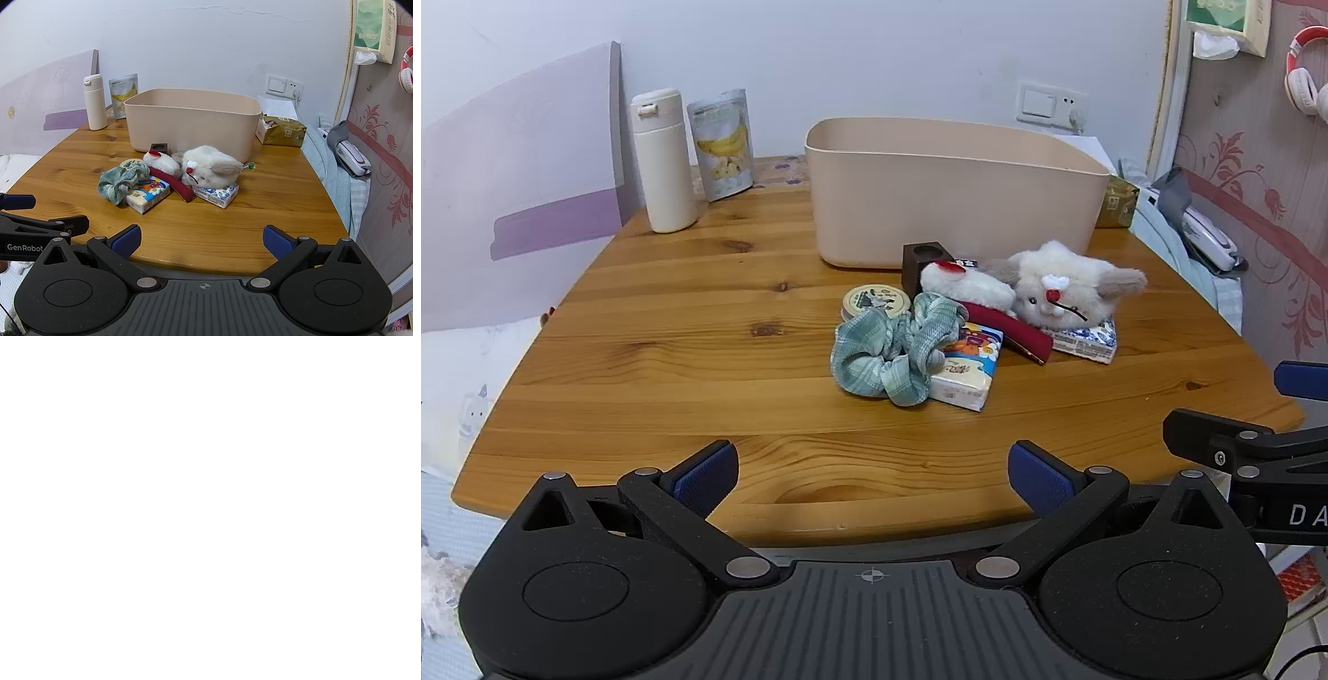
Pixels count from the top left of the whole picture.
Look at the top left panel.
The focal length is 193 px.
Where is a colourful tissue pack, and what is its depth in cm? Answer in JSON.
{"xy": [148, 194], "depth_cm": 28.1}
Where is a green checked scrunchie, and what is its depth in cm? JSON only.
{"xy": [120, 182], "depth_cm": 26.1}
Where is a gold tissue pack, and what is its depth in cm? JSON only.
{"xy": [282, 130], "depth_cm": 47.7}
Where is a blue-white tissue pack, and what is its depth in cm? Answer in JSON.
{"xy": [217, 195], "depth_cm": 29.5}
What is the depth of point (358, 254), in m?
0.063
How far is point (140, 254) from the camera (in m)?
0.222
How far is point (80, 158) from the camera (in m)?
0.400
